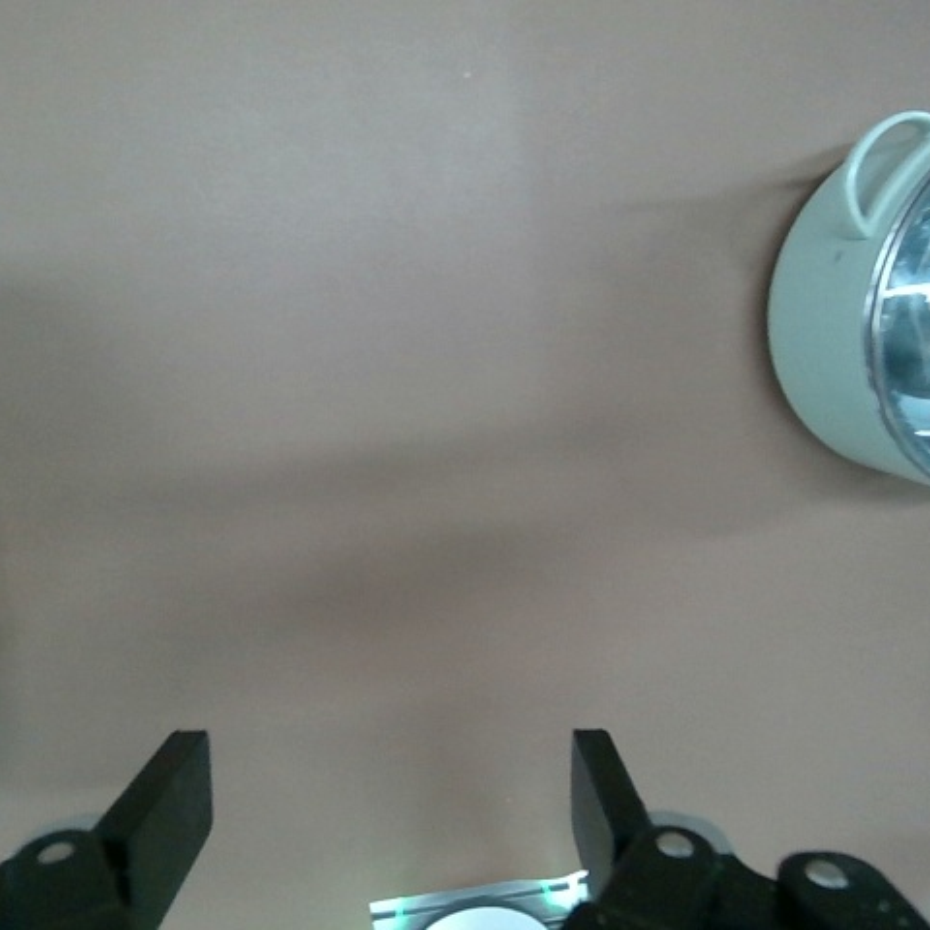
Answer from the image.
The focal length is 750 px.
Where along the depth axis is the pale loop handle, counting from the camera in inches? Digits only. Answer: 16.8
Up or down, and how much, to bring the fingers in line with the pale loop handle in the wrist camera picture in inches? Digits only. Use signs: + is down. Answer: -7.2
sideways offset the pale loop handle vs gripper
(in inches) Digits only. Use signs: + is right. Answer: 10.0
